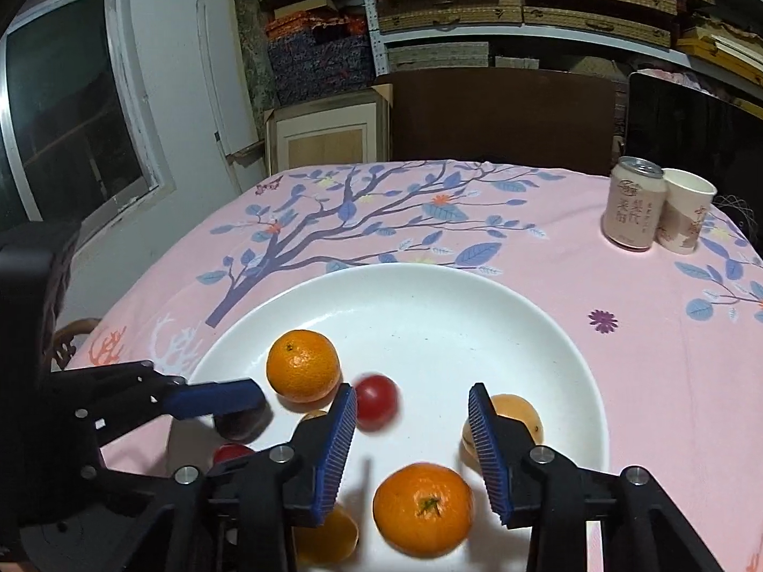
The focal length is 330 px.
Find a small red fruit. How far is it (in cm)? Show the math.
Position in the image: (376, 402)
Edge pixels: (374, 373), (380, 430)
Span in the image = sqrt((380 - 374)^2 + (430 - 373)^2) = 57 px
Actual span ≈ 3.3 cm
Depth = focal length * actual span / span in the image = 330 * 3.3 / 57 = 19.1 cm
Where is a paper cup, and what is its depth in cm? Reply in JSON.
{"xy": [684, 212], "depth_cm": 25.2}
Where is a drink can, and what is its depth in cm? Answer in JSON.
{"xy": [633, 204], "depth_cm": 26.7}
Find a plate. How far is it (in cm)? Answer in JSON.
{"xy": [411, 272], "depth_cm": 25.0}
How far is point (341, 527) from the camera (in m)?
0.121
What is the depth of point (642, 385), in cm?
18.8
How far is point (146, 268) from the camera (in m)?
0.996
